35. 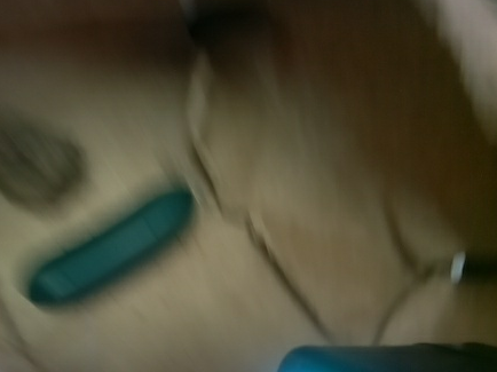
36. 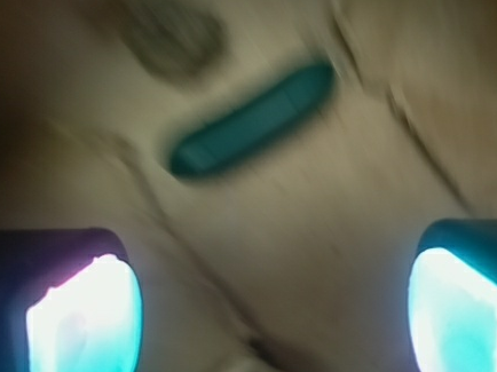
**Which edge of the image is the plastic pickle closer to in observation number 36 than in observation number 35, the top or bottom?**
top

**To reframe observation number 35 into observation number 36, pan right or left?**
left

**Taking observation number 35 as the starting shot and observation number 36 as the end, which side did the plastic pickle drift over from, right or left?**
left

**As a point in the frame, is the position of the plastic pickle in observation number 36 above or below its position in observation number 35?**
above

